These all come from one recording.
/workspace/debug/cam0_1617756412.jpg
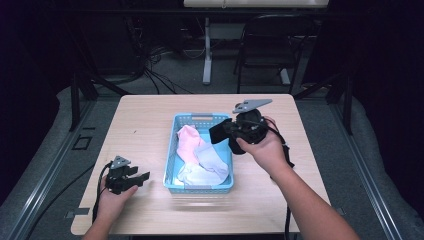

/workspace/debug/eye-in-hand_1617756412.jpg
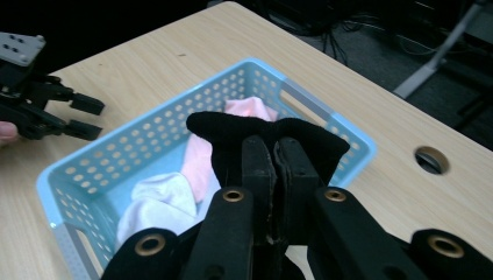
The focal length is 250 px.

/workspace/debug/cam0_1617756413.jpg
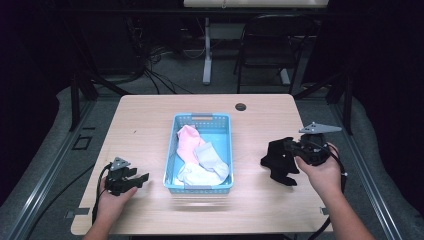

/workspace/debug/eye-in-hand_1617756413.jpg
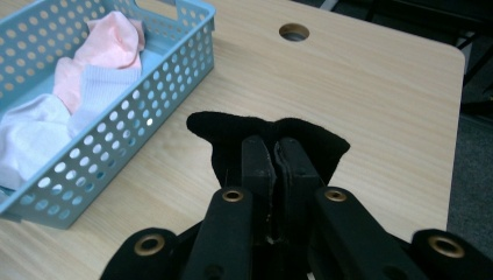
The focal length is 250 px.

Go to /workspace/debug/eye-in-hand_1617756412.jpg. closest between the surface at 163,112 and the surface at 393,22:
surface at 163,112
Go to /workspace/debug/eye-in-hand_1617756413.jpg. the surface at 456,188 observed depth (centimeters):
95.2
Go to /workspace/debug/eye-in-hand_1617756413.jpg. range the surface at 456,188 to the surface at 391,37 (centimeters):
86.6
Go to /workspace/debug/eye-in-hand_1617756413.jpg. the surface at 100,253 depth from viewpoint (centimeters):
23.4
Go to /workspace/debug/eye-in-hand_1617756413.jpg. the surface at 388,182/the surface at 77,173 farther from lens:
surface at 388,182
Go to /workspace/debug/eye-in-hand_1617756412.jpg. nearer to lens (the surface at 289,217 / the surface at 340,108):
surface at 289,217
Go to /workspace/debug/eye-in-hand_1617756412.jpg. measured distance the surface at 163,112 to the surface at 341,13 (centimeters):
166.8
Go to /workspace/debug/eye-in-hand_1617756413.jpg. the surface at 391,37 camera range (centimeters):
39.8
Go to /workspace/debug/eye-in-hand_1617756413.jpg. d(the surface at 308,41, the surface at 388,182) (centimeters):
24.1
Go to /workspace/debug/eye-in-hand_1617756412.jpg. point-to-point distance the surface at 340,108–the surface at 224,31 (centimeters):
29.2
